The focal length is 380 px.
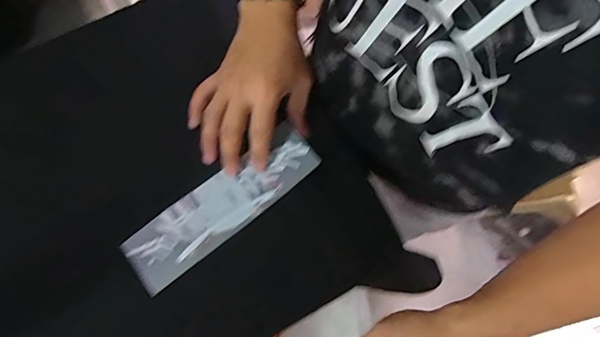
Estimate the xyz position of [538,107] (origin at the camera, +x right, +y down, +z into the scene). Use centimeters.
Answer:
(12.5, -3.2, 20.2)

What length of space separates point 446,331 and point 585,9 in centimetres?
27.3

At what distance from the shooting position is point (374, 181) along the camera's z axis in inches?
18.72

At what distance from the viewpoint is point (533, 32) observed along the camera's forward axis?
0.591 feet

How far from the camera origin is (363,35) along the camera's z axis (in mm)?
292

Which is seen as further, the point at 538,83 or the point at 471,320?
the point at 471,320

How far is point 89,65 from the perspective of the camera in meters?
0.444

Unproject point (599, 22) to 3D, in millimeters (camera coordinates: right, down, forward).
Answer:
(120, -59, 154)

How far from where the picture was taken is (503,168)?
0.263m

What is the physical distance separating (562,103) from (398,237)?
1.020ft

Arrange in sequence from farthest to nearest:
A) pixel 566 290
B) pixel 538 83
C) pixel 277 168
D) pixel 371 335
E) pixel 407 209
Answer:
pixel 407 209, pixel 277 168, pixel 371 335, pixel 566 290, pixel 538 83

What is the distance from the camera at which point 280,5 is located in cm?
35.8

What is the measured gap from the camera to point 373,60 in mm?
312

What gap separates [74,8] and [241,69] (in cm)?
38.0

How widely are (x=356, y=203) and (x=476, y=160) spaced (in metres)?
0.232

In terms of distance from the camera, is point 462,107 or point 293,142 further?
point 293,142

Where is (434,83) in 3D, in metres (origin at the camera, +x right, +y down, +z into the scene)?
(0.095, -0.061, 0.272)

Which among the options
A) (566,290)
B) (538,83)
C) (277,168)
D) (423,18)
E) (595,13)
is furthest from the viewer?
(277,168)

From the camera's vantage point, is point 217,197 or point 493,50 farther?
point 217,197

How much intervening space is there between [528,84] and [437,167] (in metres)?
0.144

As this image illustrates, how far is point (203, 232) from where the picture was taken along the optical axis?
38.9 cm

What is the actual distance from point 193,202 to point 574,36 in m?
0.337

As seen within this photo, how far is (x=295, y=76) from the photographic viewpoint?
373 millimetres
